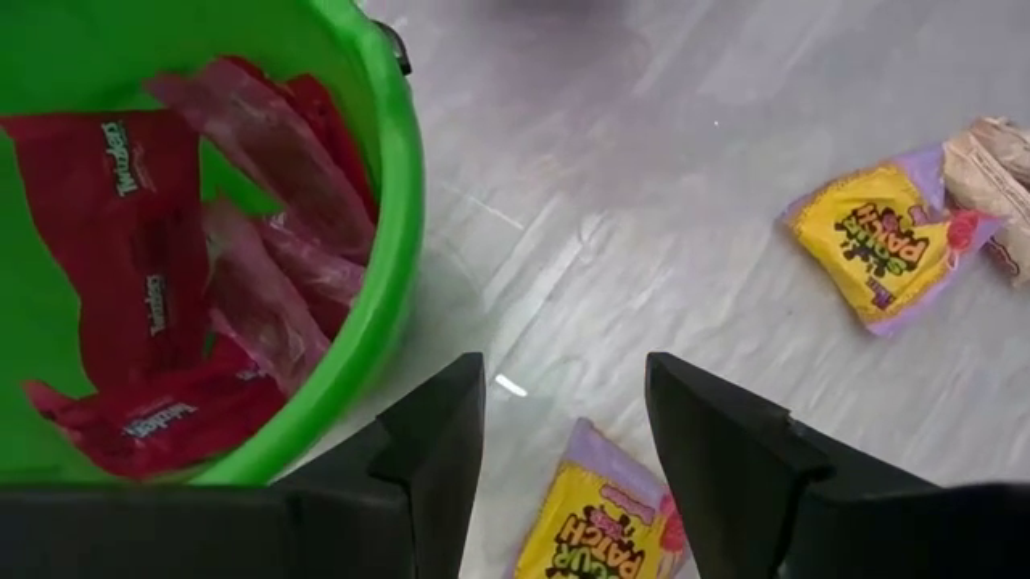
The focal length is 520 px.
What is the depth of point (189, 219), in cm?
21.8
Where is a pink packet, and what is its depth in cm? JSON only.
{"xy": [259, 314], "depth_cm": 22.4}
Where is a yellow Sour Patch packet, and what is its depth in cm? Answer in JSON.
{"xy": [874, 225], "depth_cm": 24.7}
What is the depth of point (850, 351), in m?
0.244
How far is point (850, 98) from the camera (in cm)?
27.7
